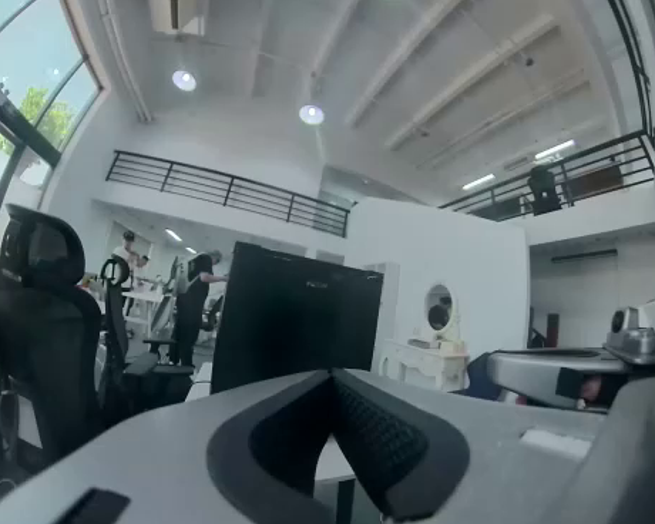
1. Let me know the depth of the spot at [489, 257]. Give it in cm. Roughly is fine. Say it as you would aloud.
two hundred centimetres
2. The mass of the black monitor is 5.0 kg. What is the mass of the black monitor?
The mass of the black monitor is 5.0 kg.
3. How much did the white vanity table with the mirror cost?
The price of the vanity table cannot be determined from the photo.
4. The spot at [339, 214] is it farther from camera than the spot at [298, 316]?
yep
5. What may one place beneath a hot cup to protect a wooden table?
A coaster.
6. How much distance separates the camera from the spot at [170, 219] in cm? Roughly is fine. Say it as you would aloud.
three hundred ninety-eight centimetres
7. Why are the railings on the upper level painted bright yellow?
The railings on the upper level are not bright yellow; they are black.
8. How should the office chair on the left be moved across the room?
Push it gently by its backrest.
